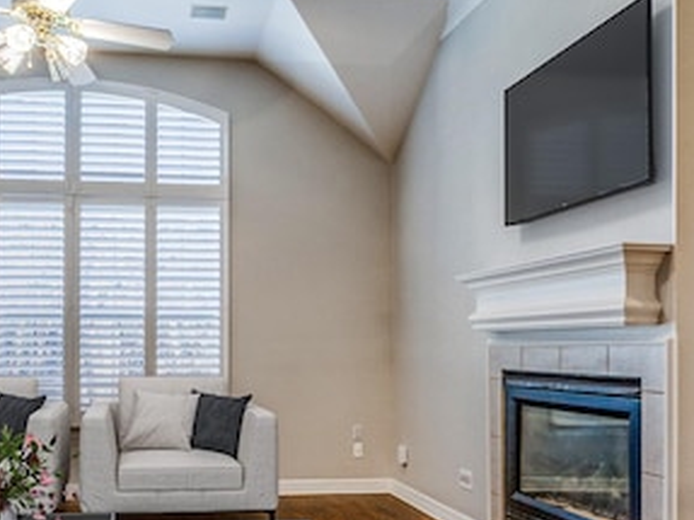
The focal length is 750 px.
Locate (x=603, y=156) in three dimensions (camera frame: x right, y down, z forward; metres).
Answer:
(1.02, -0.41, 3.38)

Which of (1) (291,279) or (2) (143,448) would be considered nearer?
(2) (143,448)

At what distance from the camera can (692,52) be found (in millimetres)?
3107

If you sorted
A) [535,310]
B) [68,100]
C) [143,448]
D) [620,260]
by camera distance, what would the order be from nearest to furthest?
[620,260], [535,310], [143,448], [68,100]

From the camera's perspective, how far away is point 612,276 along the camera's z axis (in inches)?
121

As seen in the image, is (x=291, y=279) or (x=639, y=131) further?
(x=291, y=279)

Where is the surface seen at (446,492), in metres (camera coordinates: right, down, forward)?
(0.60, 1.46, 4.76)

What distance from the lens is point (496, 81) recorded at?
14.5 ft

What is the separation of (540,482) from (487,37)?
2449 mm

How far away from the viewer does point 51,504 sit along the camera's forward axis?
106 inches

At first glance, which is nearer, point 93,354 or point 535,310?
point 535,310

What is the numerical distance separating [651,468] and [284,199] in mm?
3388

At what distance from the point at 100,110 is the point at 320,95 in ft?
5.28

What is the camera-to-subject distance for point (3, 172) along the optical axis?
5181mm

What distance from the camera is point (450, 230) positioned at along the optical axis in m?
4.88

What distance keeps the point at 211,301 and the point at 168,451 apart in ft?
4.51

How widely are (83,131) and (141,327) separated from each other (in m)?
1.50

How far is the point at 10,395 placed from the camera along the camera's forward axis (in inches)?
175

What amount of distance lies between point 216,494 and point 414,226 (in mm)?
2362

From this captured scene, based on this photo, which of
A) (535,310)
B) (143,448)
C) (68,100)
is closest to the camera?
(535,310)

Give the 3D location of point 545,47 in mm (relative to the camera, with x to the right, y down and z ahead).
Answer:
(919, -1008, 3980)

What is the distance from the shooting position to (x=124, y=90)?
216 inches
